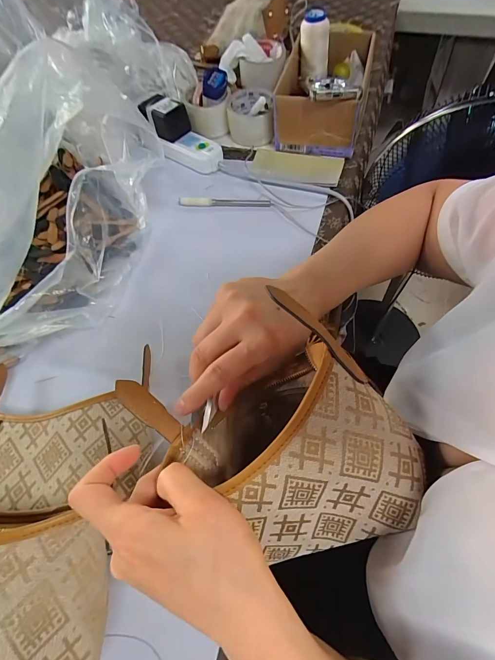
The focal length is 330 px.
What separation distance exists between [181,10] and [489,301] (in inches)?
45.37

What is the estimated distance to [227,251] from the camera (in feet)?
1.66

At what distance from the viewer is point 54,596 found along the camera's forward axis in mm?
212

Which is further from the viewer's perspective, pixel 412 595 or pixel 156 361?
pixel 156 361

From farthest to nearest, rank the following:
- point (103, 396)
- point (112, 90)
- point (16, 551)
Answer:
1. point (112, 90)
2. point (103, 396)
3. point (16, 551)

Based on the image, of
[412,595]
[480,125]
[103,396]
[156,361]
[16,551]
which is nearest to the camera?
[412,595]

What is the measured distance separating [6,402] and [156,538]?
0.35 m

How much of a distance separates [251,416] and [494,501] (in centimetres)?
19.9

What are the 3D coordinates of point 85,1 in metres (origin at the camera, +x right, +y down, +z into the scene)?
(-0.262, -0.534, 0.619)

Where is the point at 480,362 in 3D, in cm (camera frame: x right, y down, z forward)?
(16.8, 2.5, 22.3)

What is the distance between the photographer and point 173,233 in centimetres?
52.6

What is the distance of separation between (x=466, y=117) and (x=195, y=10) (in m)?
0.81

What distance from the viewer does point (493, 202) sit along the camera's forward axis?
281mm

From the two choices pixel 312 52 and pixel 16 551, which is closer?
pixel 16 551

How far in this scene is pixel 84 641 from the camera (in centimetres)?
21.5

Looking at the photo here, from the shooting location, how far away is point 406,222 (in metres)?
0.36

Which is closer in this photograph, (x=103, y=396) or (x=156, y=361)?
(x=103, y=396)

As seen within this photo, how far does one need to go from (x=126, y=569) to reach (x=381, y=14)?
1.11 m

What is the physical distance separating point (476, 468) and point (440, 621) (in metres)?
0.09

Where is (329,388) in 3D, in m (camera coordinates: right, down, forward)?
(0.055, 0.039, 0.211)

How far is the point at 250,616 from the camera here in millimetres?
164

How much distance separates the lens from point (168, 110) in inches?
22.98

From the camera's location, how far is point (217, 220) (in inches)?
21.46
